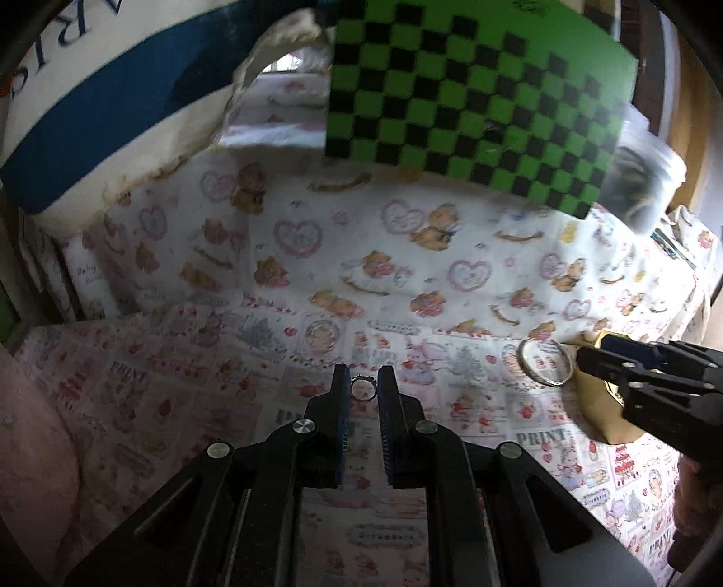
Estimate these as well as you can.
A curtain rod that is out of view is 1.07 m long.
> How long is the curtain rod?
The curtain rod is 1.07 m long.
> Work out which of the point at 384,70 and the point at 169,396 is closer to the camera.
the point at 384,70
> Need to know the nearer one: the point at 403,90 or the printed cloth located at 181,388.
the point at 403,90
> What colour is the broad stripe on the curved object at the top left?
Dark blue
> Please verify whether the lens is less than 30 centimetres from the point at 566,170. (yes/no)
yes
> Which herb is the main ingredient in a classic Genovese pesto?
Basil
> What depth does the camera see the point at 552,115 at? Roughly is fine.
9 centimetres
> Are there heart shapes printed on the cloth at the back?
Yes, heart shapes are printed on the cloth at the back.
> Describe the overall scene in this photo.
A black two-fingered gripper reaches over a surface covered in patterned cloth, with a small ring near its fingertips. A checkered panel hangs into view at the top, and a larger ring and a small container are on the right. Another black gripper-like device comes in from the right edge.
